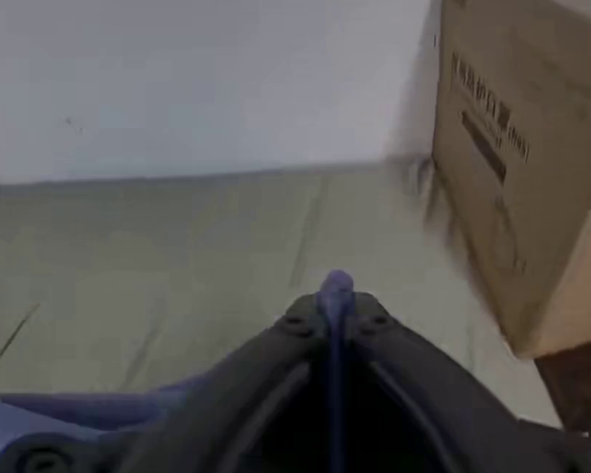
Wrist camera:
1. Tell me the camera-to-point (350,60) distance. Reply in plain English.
That's 85.3 cm.
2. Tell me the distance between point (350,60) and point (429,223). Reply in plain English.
Around 39.9 cm.
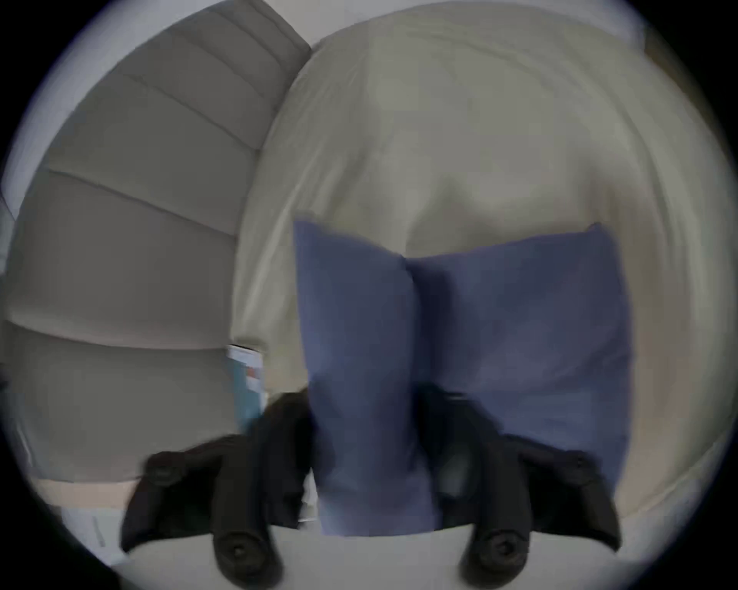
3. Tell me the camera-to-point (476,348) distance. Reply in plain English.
That's 12.2 cm.
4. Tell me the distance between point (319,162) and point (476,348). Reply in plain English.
Around 24.9 cm.
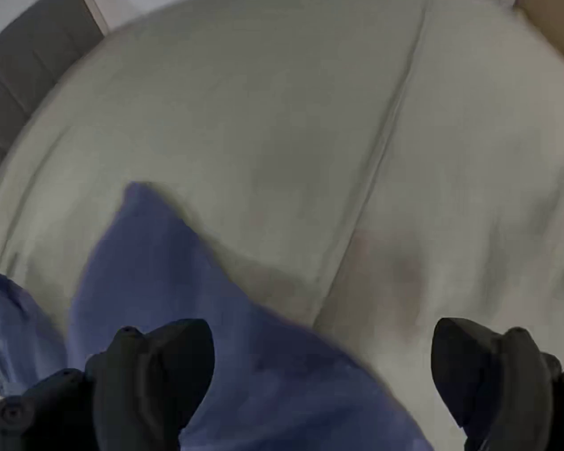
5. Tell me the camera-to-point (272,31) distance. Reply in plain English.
That's 29.5 cm.
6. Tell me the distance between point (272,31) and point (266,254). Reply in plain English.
Around 32.3 cm.
